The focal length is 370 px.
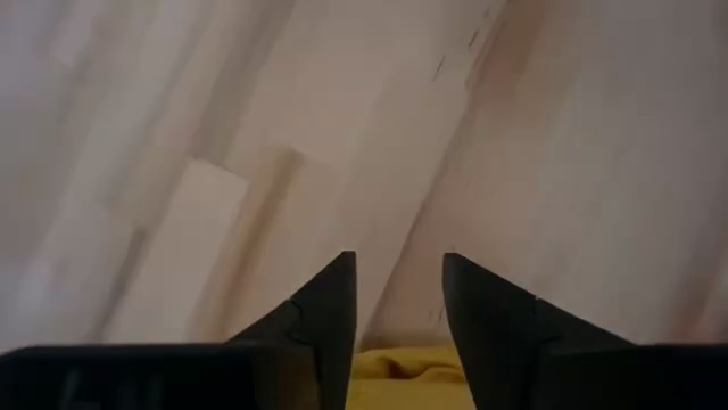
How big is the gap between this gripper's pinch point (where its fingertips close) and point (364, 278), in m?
0.093

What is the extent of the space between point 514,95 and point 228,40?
6.70 inches

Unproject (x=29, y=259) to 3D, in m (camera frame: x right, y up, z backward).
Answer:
(-0.211, -0.032, -0.227)

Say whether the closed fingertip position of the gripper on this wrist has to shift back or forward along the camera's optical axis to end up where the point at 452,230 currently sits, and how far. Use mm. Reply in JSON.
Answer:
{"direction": "forward", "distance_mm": 86}

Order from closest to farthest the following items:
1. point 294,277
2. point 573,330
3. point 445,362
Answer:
1. point 573,330
2. point 445,362
3. point 294,277

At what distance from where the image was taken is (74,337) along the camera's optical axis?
0.720ft

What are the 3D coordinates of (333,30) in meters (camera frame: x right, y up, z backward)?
(-0.019, 0.103, -0.213)

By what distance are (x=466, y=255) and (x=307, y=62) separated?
0.465 ft

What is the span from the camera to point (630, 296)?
0.598 ft

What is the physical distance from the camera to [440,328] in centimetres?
19.3

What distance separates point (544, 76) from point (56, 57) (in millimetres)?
300

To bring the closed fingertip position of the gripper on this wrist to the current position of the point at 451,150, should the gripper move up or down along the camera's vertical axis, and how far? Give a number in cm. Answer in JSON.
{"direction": "up", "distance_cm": 5.0}

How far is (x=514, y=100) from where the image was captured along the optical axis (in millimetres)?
197

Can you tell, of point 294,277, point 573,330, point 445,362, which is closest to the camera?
point 573,330

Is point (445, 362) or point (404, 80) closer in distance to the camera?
point (445, 362)

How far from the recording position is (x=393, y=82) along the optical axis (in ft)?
0.676

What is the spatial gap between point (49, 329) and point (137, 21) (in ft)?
0.651

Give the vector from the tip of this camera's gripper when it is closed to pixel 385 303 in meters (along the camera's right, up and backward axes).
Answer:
(0.000, -0.032, -0.088)

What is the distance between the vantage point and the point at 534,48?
0.648 ft

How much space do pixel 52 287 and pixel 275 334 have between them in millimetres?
243

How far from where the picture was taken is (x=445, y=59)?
203 mm

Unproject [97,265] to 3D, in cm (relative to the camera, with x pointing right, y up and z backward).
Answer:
(-16.3, -3.5, -22.1)

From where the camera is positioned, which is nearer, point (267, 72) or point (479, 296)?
point (479, 296)

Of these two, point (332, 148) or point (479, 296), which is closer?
point (479, 296)

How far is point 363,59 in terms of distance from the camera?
0.687 feet

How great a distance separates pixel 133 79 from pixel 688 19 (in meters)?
0.315

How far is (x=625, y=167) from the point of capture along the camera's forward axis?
0.187 metres
